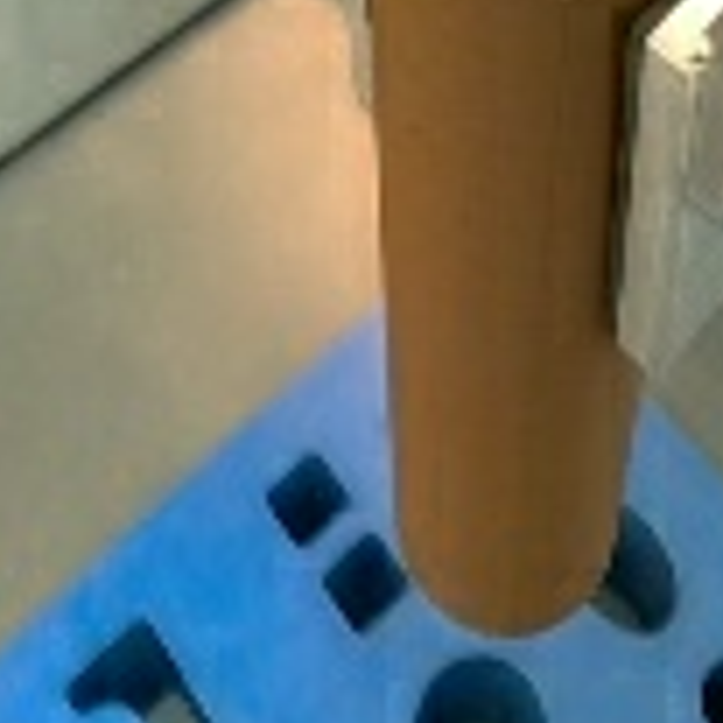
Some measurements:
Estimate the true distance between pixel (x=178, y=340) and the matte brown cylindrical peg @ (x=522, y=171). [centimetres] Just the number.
38.1
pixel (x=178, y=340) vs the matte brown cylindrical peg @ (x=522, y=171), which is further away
pixel (x=178, y=340)
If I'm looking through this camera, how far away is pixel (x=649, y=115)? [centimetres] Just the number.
11.0
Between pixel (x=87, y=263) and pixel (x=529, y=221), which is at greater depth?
pixel (x=87, y=263)
